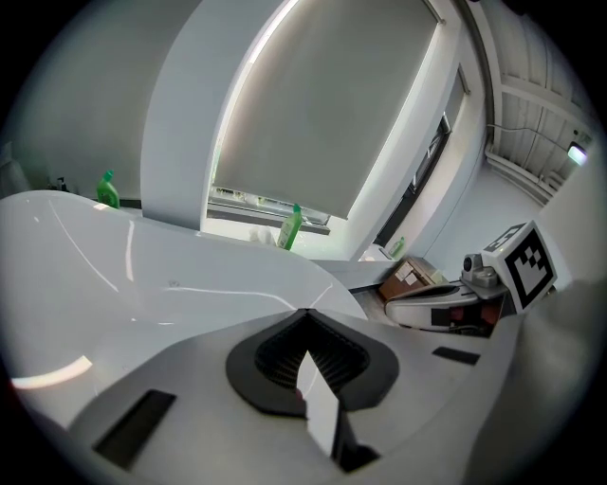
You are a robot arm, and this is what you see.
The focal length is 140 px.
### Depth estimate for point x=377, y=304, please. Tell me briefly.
Looks like 51.9 in.

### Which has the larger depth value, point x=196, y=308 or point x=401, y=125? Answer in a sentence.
I'd go with point x=401, y=125.

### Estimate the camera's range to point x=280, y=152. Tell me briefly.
About 20.5 in from the camera.

